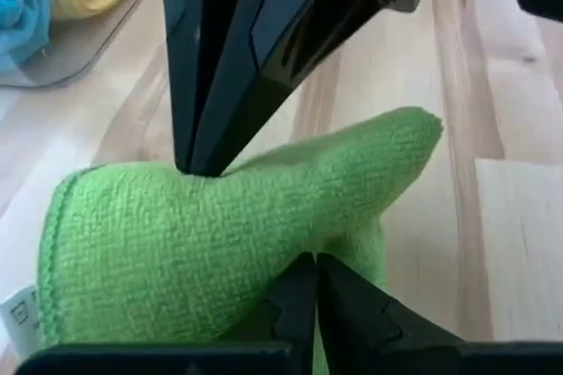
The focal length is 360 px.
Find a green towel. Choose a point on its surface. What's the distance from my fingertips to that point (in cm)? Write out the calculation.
Where the fingertips would meet: pixel (315, 268), depth ≈ 11.0 cm
Green towel: pixel (210, 258), depth ≈ 8.3 cm
Ahead = object depth - fingertip depth = 8.3 - 11.0 = -2.7 cm
Right of the fingertips ≈ -2.6 cm
Down from the fingertips ≈ -0.7 cm
Straight-line distance = √(ahead² + right² + down²) = √((-2.7)² + (-2.6)² + (-0.7)²) = 3.8 cm
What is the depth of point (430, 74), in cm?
20.1
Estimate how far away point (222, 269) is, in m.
0.083
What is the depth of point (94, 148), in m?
0.194
